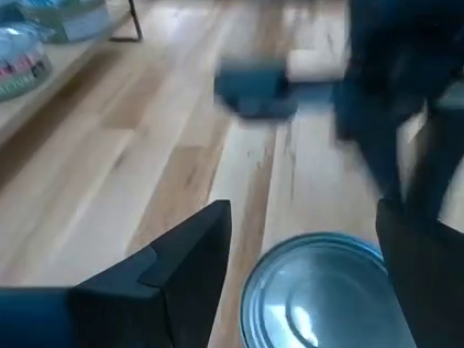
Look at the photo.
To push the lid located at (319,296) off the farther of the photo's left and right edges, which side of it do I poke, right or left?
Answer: Right
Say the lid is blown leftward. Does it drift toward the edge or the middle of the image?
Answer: The middle
